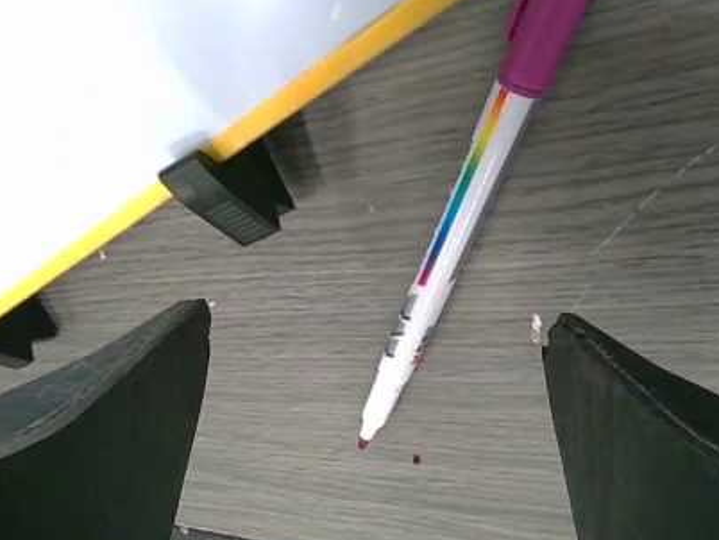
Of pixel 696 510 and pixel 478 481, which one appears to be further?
pixel 478 481

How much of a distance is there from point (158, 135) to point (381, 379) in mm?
95

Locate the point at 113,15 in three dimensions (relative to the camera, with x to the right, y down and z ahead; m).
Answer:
(-0.050, -0.052, 0.142)

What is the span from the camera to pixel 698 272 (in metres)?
0.15

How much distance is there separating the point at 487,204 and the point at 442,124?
2.2 centimetres

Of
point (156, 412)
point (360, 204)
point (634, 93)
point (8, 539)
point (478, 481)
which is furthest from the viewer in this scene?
point (478, 481)

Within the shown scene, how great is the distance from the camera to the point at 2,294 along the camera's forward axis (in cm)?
24.5

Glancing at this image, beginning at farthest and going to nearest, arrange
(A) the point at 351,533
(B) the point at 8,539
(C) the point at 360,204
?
1. (A) the point at 351,533
2. (C) the point at 360,204
3. (B) the point at 8,539

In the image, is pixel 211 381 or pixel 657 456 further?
pixel 211 381

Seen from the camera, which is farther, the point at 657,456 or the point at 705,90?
the point at 705,90

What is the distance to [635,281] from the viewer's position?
162 millimetres

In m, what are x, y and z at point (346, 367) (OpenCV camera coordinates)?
(-0.004, 0.030, 0.221)

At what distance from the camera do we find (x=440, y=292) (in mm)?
184

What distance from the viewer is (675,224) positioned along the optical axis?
152 millimetres

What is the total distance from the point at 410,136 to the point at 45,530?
0.403ft

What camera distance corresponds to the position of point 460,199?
0.552 ft

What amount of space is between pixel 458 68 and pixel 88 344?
0.20 m

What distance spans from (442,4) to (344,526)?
0.635 ft

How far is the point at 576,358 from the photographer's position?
12.3cm

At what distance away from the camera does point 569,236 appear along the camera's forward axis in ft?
0.55

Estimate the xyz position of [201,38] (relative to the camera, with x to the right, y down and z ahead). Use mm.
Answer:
(-33, -48, 144)

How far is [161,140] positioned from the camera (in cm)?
17.0
